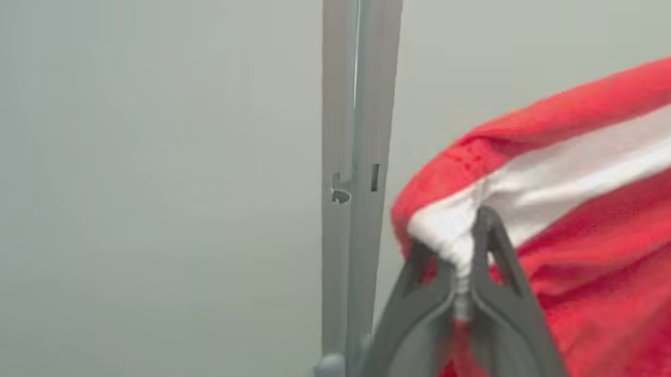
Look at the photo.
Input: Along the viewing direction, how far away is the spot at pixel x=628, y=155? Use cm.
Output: 11.3 centimetres
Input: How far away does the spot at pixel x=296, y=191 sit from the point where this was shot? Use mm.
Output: 504 millimetres
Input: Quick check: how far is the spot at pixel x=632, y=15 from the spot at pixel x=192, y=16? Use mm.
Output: 456 millimetres
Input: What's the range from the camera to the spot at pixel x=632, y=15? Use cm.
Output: 50.4 centimetres
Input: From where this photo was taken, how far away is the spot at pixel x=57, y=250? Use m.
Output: 0.469 metres
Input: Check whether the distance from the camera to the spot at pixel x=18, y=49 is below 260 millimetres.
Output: no
